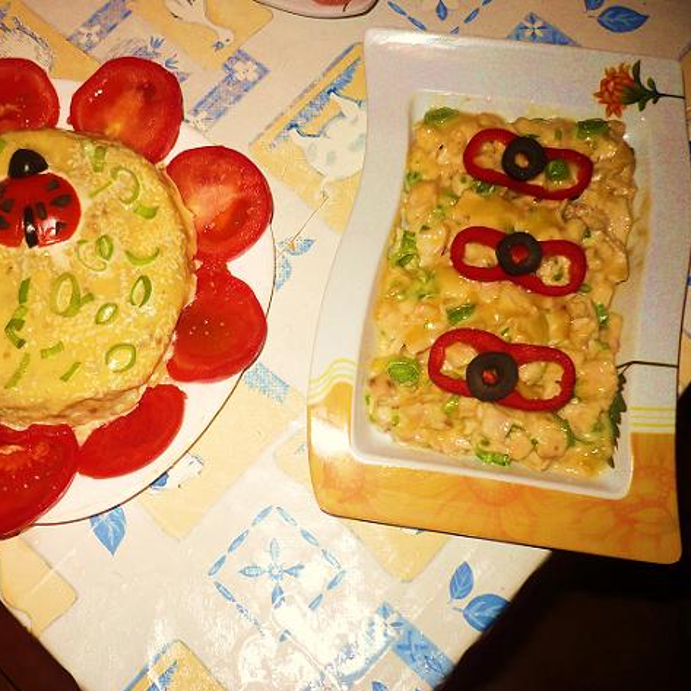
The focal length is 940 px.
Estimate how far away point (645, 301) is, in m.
0.476
